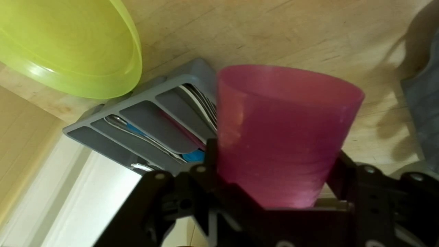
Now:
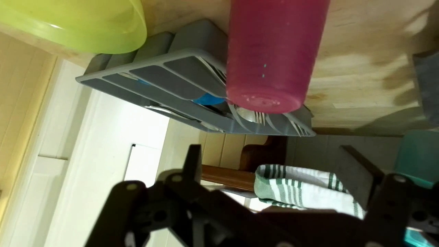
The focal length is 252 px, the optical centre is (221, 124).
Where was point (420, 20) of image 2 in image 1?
[399, 49]
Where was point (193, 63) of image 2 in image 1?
[184, 102]
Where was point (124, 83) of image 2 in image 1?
[113, 133]
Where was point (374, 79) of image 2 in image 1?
[368, 126]
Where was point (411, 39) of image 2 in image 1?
[394, 72]
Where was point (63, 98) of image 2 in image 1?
[47, 181]
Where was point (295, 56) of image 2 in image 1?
moved
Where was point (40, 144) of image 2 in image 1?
[6, 235]
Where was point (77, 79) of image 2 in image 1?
[64, 130]
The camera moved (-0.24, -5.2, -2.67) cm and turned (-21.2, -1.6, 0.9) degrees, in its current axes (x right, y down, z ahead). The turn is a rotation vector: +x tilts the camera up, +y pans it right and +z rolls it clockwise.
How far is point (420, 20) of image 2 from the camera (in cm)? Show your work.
Same point in image 1: (399, 49)
Lens distortion: small
Corrected for the turn = (399, 49) rotated by (21.2, 1.6, -0.9) degrees = (448, -79)
Disparity in y = -79 - 20 = -99 px
Pixels from centre = -79 - 124 = -203 px
Depth = (focal length * move down - pixels from centre * move ahead) / disparity = (252 * (-5.2) - (-203) * (-2.67)) / (-99) = (-1310.4 - 542.01) / (-99) = -1852.41 / (-99) = 18.7 cm
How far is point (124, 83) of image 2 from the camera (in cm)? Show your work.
Same point in image 1: (113, 133)
Lens distortion: small
Corrected for the turn = (113, 133) rotated by (21.2, 1.6, -0.9) degrees = (115, 39)
Disparity in y = 39 - 83 = -44 px
Pixels from centre = 39 - 124 = -85 px
Depth = (focal length * move down - pixels from centre * move ahead) / disparity = (252 * (-5.2) - (-85) * (-2.67)) / (-44) = (-1310.4 - 226.95) / (-44) = -1537.35 / (-44) = 34.9 cm
